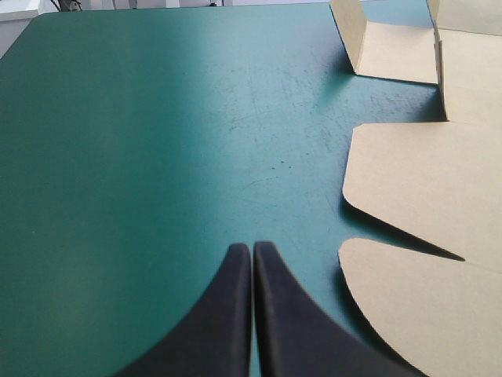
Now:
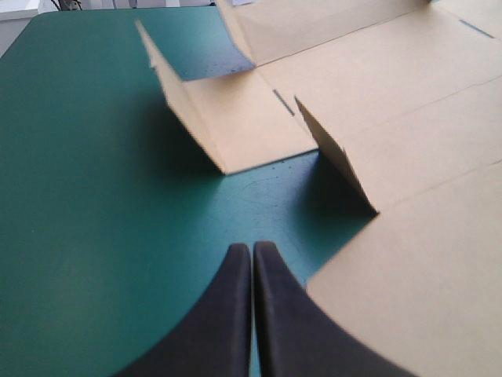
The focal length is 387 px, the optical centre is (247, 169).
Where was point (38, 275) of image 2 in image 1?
[37, 276]
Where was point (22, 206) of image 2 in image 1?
[22, 207]
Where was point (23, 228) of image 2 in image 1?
[22, 228]
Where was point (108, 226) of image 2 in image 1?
[108, 227]
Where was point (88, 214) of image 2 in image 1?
[88, 214]
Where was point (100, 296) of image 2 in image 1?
[99, 297]
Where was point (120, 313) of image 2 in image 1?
[120, 315]
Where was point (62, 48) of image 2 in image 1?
[63, 48]
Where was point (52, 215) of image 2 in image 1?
[51, 216]
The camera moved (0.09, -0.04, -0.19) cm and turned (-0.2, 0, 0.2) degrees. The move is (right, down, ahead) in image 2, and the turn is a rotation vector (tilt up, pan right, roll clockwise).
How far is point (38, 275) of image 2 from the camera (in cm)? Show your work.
Same point in image 1: (37, 276)
Lens distortion: small
Without the rotation = (37, 276) rotated by (0.2, 0, -0.2) degrees = (38, 275)
Shift in x = 38 - 38 = 0 px, too small to triangulate
Depth ≈ 30.3 cm
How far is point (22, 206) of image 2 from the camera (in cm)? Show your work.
Same point in image 1: (22, 207)
Lens distortion: small
Without the rotation = (22, 207) rotated by (0.2, 0, -0.2) degrees = (22, 206)
Shift in x = 22 - 22 = 0 px, too small to triangulate
Depth ≈ 35.6 cm
